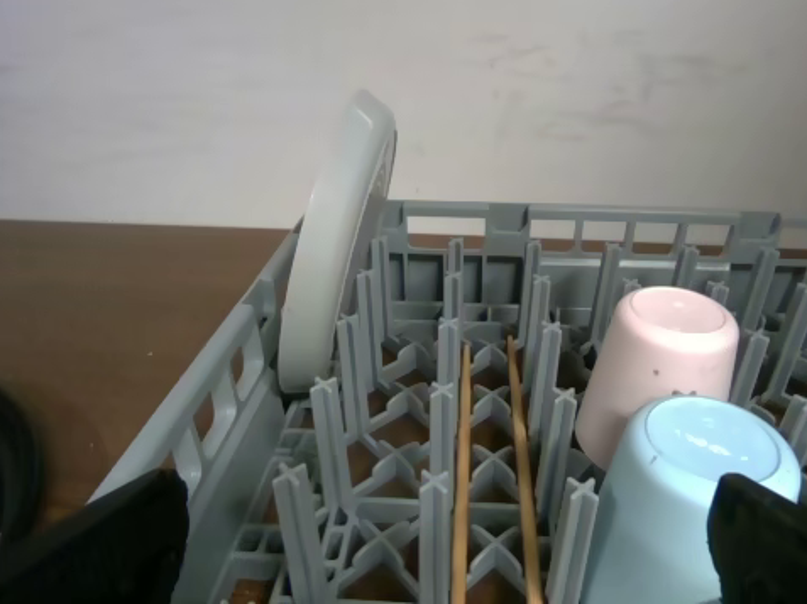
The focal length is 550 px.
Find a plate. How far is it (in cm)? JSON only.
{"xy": [332, 232], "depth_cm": 25.3}
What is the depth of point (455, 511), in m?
0.265
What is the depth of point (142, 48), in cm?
55.8
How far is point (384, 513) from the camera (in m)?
0.277
